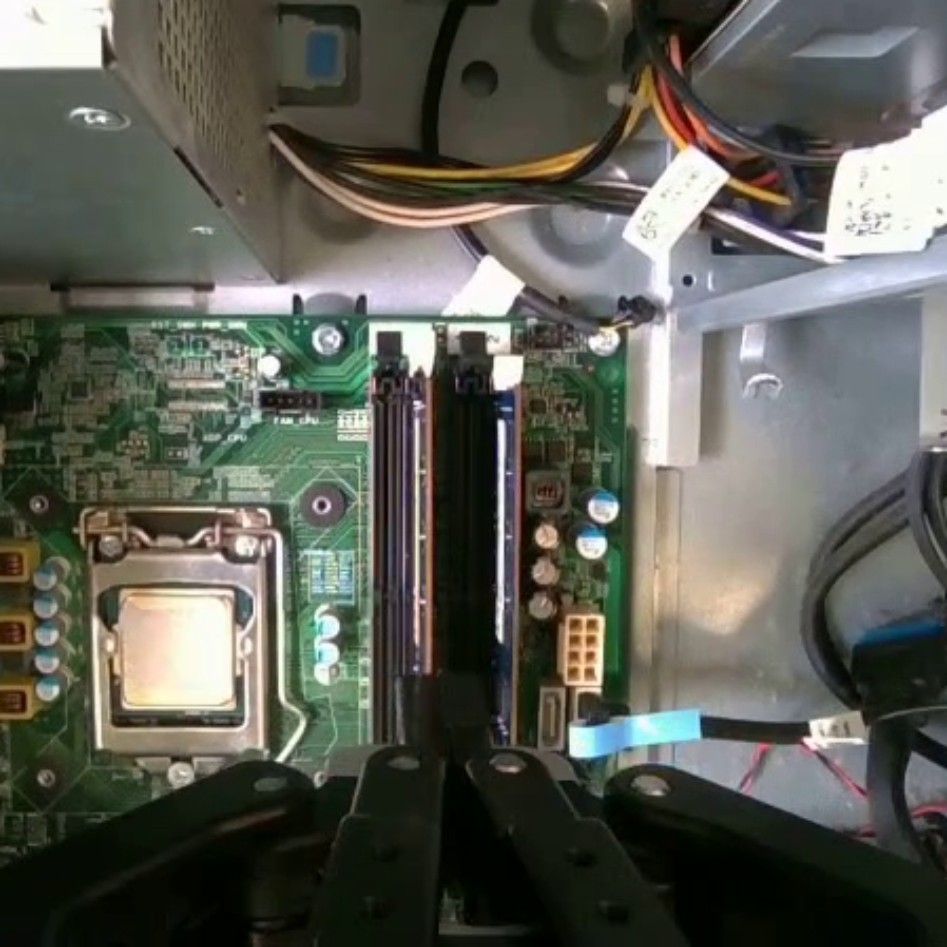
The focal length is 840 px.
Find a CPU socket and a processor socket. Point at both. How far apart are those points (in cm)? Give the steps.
CPU socket: at (186, 578), depth ≈ 21.8 cm
Processor socket: at (176, 663), depth ≈ 21.9 cm
Gap in the image plane ≈ 2.3 cm
Depth gap = 21.9 - 21.8 = 0.1 cm
Straight-line distance = sqrt(gap in the image plane^2 + depth gap^2) = sqrt(2.3^2 + 0.1^2) = 2.3 cm
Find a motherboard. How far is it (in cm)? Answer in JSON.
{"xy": [41, 568], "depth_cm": 21.5}
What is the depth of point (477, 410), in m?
0.21
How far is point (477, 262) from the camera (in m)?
0.22
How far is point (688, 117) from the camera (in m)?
0.18
